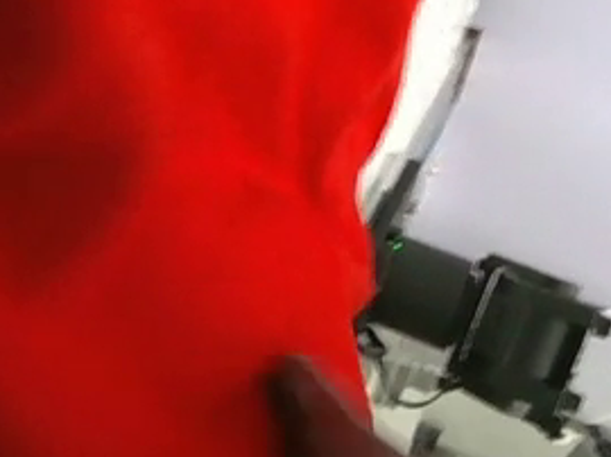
I want to know how far the spot at pixel (195, 100) is from the camera. 11.5 centimetres
Need the farther of the spot at pixel (170, 406) and the spot at pixel (263, 134) from the camera. The spot at pixel (263, 134)
Could you estimate how far the spot at pixel (397, 213) is from the camera? 60.1 centimetres
how about the spot at pixel (155, 259), is it farther than 20 centimetres from the camera
Return a boolean. False
Distance of the spot at pixel (155, 259) relative to the spot at pixel (263, 134)? 3.6 centimetres
Depth of the spot at pixel (517, 320) from the viewer? 54.5 centimetres
Please estimate how far the spot at pixel (195, 100) lies from the spot at pixel (397, 213). 49.2 centimetres
